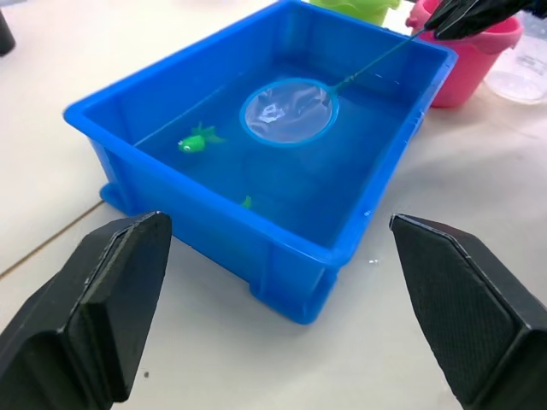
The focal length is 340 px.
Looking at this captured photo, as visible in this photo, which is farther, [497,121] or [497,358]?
[497,121]

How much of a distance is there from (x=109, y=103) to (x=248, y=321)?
0.165 meters

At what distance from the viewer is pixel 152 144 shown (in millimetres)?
263

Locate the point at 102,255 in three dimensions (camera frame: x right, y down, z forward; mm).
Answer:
(-33, 10, 65)

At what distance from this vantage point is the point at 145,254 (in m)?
0.076

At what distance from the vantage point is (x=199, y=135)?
27.5cm

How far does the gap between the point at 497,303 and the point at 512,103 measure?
459 millimetres

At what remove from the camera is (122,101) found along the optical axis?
22.5 centimetres

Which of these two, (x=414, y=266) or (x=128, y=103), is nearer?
(x=414, y=266)

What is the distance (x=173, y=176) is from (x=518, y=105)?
44.2 centimetres

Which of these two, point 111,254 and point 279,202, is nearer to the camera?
point 111,254

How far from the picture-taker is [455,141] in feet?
1.162

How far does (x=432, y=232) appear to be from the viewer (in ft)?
0.256

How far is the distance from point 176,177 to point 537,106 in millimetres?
463

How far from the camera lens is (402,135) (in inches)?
8.61

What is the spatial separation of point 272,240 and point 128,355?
0.096 m

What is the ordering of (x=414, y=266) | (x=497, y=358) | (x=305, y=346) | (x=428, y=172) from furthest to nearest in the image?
1. (x=428, y=172)
2. (x=305, y=346)
3. (x=414, y=266)
4. (x=497, y=358)

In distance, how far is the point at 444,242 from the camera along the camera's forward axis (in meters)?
0.073

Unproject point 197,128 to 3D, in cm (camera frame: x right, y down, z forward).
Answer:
(-6.3, -6.4, 28.1)

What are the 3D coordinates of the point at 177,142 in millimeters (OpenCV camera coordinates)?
(-78, -51, 275)

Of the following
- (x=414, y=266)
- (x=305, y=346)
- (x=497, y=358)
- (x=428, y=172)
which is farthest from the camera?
(x=428, y=172)

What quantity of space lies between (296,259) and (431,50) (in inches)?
10.43

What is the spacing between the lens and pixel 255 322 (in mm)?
204
